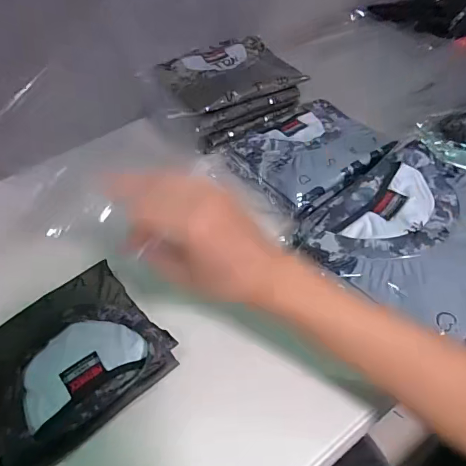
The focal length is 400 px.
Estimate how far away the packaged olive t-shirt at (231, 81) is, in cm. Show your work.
Endpoints: (167, 116), (302, 73)
Physical size ≈ 23.1 cm
Size in pixels = √((302 - 167)² + (116 - 73)²) = 142 px
Depth = focal length · physical size / size in pixels = 400 · 23.1 / 142 = 65.1 cm
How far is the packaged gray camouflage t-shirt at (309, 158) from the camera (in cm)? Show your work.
Endpoints: (222, 155), (395, 142)
Physical size ≈ 25.6 cm
Size in pixels = √((395 - 222)² + (155 - 142)²) = 173 px
Depth = focal length · physical size / size in pixels = 400 · 25.6 / 173 = 59.2 cm
